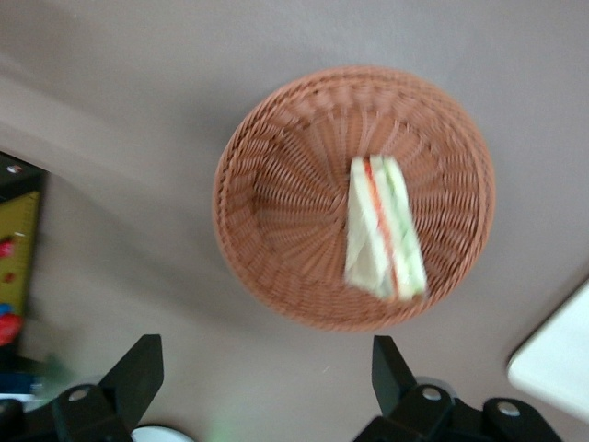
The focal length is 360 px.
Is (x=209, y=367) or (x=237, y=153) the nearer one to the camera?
(x=237, y=153)

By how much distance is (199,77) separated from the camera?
1.269ft

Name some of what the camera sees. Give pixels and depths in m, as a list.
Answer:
- cream tray (557, 359): 0.487 m
- sandwich (385, 229): 0.342 m
- round reddish-brown wicker basket (276, 203): 0.421 m

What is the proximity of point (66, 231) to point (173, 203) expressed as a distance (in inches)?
6.28

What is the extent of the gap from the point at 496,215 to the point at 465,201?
0.227ft

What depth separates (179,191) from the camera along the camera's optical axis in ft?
1.44

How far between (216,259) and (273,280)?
0.297 feet

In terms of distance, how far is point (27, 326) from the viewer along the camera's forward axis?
542mm

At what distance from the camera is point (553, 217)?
0.42 metres

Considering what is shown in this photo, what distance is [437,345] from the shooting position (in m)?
0.50

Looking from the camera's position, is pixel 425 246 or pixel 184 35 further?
pixel 425 246

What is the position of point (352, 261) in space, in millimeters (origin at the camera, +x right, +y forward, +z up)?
(62, 397, -40)

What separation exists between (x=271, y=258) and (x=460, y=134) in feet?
0.81

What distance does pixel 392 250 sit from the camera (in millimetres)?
334

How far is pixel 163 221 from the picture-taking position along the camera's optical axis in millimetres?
457

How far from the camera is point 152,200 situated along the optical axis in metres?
0.45

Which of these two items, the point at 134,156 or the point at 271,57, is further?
the point at 134,156

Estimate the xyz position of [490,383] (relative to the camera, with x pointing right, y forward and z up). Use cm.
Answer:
(28.3, 51.7, -23.0)
